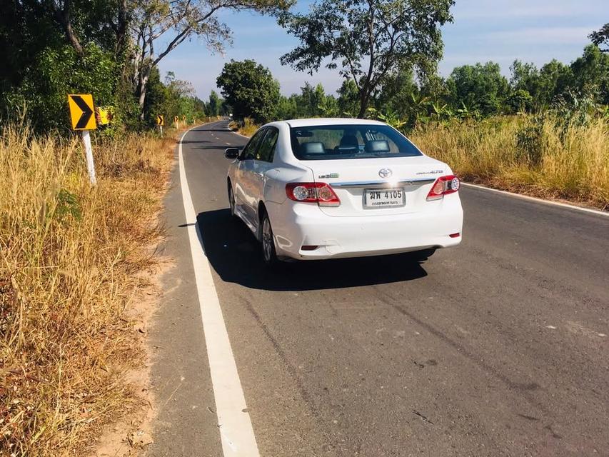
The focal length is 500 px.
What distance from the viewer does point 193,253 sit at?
6199mm

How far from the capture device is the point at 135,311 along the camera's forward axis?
4.32 meters

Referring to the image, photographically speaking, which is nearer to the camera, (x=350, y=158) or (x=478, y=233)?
(x=350, y=158)

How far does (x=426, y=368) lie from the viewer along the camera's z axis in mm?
3293

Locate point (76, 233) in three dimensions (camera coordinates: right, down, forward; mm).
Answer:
(-2259, 46, 4922)

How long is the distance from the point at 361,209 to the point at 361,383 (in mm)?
1868

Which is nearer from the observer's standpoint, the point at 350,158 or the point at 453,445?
the point at 453,445

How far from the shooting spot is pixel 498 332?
150 inches

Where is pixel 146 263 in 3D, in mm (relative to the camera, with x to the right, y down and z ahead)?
(-1780, 389, 5590)

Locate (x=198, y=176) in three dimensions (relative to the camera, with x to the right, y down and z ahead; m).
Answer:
(-3.12, -1.53, 14.72)

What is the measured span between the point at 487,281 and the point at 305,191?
2041mm

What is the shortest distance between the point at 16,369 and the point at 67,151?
5.44 metres

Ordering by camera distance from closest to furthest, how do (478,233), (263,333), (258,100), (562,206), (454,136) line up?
(263,333), (478,233), (562,206), (454,136), (258,100)

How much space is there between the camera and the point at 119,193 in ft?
27.4

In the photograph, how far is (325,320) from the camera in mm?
4117

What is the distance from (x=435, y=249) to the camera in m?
5.51

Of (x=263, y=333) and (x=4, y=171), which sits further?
(x=4, y=171)

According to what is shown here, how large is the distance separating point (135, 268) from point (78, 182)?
240cm

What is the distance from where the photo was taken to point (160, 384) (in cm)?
314

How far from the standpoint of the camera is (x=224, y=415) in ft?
9.28

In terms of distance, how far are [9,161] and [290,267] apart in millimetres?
3351

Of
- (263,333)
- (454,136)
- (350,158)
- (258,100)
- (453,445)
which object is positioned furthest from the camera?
(258,100)

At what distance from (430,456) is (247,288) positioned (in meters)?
2.79
